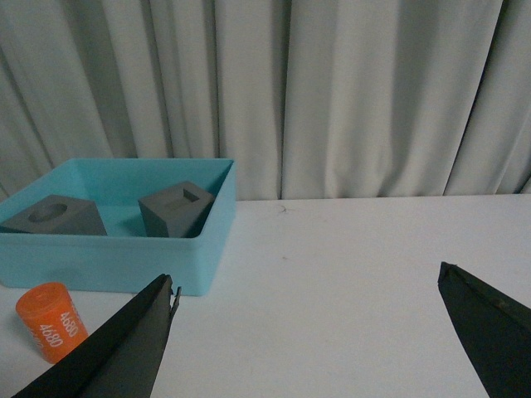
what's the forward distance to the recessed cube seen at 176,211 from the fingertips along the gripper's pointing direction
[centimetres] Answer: Approximately 33.4 centimetres.
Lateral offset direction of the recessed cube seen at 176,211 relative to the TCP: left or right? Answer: Left.
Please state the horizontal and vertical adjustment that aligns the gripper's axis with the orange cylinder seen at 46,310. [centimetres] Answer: 22.9 centimetres left; 18.9 centimetres down.
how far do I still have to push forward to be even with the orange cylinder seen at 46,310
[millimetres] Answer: Approximately 154 millimetres.
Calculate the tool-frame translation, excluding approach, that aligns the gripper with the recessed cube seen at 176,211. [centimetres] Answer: 13.9 centimetres left; 18.1 centimetres down.
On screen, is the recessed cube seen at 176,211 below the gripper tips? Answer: No.
